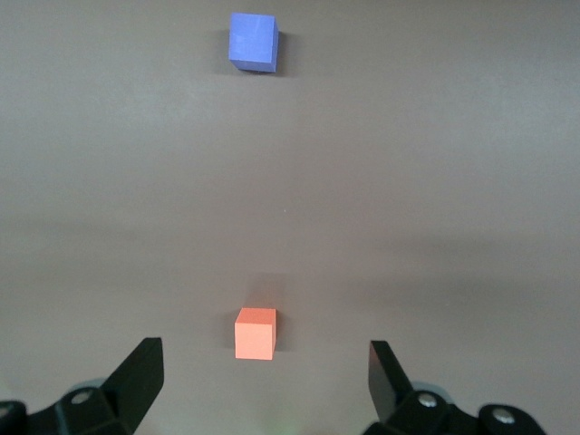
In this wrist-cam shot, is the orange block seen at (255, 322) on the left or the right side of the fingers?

left

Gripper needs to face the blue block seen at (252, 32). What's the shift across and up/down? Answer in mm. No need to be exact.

left by 40, up by 275

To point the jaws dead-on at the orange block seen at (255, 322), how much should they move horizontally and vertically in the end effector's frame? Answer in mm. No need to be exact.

left by 46, down by 154

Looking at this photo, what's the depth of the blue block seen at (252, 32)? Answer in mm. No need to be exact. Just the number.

472

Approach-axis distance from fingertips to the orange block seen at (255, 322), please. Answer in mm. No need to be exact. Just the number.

390

